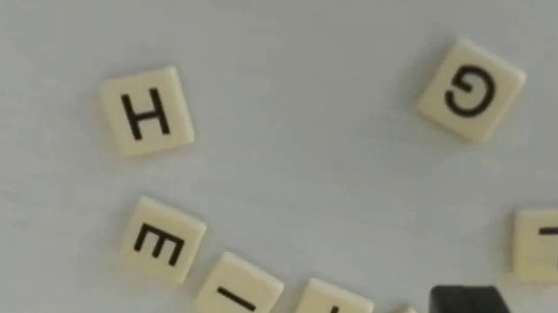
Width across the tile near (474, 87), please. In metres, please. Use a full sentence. The real-world width of the tile near (474, 87) is close to 0.019 metres.
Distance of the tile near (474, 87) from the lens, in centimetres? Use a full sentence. The camera is separated from the tile near (474, 87) by 17.7 centimetres.
